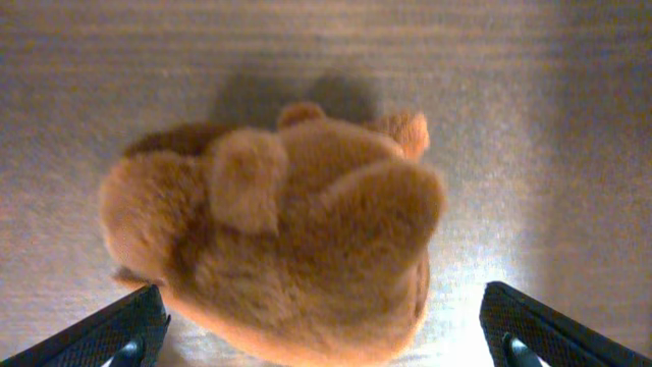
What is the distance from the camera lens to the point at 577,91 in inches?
6.26

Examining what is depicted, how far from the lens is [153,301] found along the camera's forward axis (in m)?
0.089

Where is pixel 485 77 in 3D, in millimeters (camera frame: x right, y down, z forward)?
(76, -51, 159)

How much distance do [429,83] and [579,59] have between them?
0.240ft

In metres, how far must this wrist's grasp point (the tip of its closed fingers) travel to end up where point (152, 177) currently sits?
0.062

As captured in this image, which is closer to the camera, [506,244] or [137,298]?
[137,298]

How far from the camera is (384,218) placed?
3.28 inches

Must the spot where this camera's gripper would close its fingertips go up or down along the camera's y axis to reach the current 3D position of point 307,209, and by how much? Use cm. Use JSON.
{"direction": "up", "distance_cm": 2.7}

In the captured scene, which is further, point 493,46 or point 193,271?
point 493,46

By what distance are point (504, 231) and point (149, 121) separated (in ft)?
0.605

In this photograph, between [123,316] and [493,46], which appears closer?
[123,316]

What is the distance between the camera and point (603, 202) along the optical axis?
163mm

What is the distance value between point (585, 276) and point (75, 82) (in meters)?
0.272

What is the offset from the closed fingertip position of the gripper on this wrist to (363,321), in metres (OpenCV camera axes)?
(0.011, 0.003, -0.007)

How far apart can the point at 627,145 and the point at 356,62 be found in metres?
0.139

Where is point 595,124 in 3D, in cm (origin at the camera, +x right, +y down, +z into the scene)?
(13.2, -2.9, 16.0)

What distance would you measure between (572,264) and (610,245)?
21 mm

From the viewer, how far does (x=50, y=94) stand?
161 millimetres

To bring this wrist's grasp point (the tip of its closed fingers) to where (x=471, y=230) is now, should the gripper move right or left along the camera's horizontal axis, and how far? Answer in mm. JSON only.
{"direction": "right", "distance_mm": 73}

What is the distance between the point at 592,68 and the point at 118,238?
0.695 ft

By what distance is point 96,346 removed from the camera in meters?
0.067

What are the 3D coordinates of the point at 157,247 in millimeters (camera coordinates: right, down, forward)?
(-49, 18, 94)

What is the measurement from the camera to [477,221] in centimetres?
16.4

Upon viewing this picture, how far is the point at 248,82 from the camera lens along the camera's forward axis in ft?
0.523

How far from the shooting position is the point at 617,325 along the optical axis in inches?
6.60
